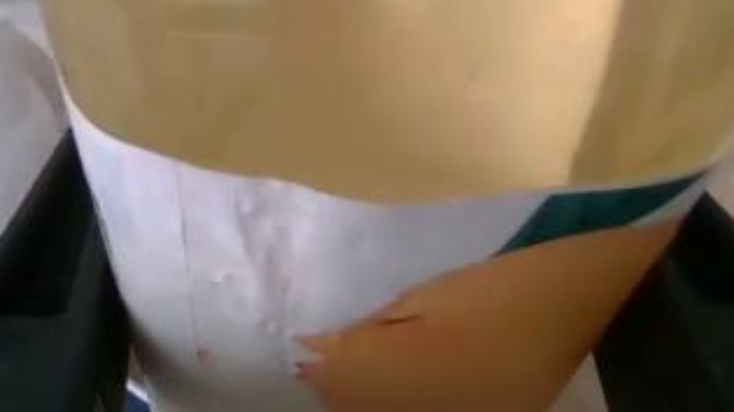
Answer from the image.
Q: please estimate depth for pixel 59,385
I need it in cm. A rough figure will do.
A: ~7cm
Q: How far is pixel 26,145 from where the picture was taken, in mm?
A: ~350mm
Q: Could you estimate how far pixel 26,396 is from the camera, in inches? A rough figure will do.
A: ~3in
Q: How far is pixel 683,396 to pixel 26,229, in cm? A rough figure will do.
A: ~7cm
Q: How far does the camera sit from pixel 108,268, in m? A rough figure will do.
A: ~0.09m
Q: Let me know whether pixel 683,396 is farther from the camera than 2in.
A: yes
